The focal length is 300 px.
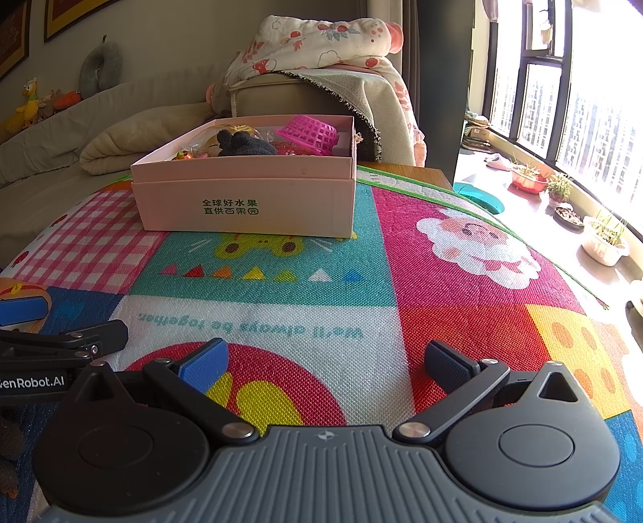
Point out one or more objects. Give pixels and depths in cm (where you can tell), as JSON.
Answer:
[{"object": "play mat", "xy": [442, 281], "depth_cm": 20.2}, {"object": "folded floral blanket", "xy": [321, 40], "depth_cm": 40.4}, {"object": "pink box", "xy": [245, 193], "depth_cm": 22.3}, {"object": "tall black-framed windows", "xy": [563, 93]}]

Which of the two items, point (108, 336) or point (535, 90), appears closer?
point (108, 336)

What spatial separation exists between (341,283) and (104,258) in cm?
21.9

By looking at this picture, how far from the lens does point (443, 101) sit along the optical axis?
0.828 metres

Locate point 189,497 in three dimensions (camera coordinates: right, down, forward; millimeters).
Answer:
(-23, 38, 36)

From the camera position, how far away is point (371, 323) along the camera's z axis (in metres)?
0.173

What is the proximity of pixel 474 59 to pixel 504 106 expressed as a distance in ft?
2.247

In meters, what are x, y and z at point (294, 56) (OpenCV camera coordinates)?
(-0.053, -0.365, 0.412)

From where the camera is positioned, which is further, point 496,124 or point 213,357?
point 496,124

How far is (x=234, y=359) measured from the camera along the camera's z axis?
0.151 m

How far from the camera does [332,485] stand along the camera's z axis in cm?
4.2

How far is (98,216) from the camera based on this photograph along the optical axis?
0.286m

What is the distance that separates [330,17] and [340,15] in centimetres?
4.0

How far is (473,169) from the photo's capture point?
2.160m

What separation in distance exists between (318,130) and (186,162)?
147 millimetres

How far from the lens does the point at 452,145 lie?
0.946m

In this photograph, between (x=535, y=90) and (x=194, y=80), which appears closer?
(x=194, y=80)

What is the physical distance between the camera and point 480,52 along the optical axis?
2470 millimetres
